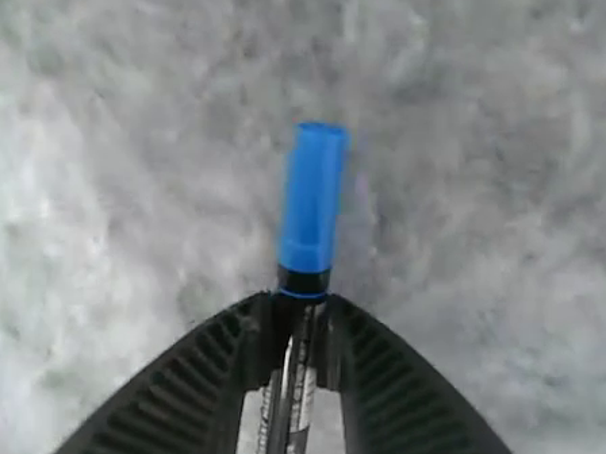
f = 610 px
Prompt: What's the range from the camera to the blue-capped marker at 313,208, in inches?
Response: 4.5 inches

Prompt: From this vantage point, how far off is the spot at 236,16, in inches?
Response: 4.5 inches

Prompt: How far away does the spot at 176,188 sit from the point where this was shot, in inches?
Response: 5.1 inches

Prompt: Let me know the depth of the spot at 525,177. In inches, please.
Response: 4.7 inches

Prompt: Depth-wise, the spot at 222,373 or the spot at 214,210: which comes first?
Response: The spot at 222,373

Prompt: Estimate the real-world distance between the spot at 222,373 and the blue-capped marker at 313,208. In inches, please.
Response: 1.3 inches

Prompt: How far away does the spot at 195,92 sit from the point where this was shot, in inches?
Response: 4.8 inches

